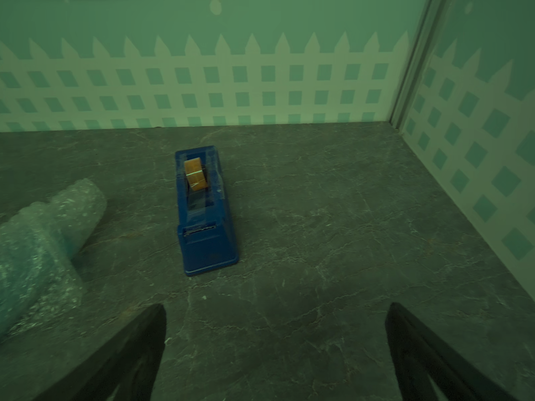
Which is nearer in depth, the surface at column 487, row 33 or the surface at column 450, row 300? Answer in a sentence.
Between the surface at column 487, row 33 and the surface at column 450, row 300, the one that comes first in depth is the surface at column 450, row 300.

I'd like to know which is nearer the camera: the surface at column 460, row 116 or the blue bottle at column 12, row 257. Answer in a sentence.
Of the surface at column 460, row 116 and the blue bottle at column 12, row 257, the camera is closer to the blue bottle at column 12, row 257.

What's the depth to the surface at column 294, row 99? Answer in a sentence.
The camera sees the surface at column 294, row 99 at a depth of 51.6 cm.

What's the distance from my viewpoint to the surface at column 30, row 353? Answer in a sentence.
The distance from the camera to the surface at column 30, row 353 is 21.7 cm.

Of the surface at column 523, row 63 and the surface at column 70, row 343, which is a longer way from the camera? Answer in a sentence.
Comparing the surface at column 70, row 343 and the surface at column 523, row 63, the more distant object is the surface at column 523, row 63.

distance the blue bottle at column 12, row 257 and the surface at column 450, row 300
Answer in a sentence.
The segment joining the blue bottle at column 12, row 257 and the surface at column 450, row 300 has a length of 43.4 cm.

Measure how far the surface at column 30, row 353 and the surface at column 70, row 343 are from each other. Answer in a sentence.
A straight line from the surface at column 30, row 353 to the surface at column 70, row 343 would be 3.1 cm long.

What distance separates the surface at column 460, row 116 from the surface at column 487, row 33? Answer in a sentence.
A straight line from the surface at column 460, row 116 to the surface at column 487, row 33 would be 10.9 cm long.

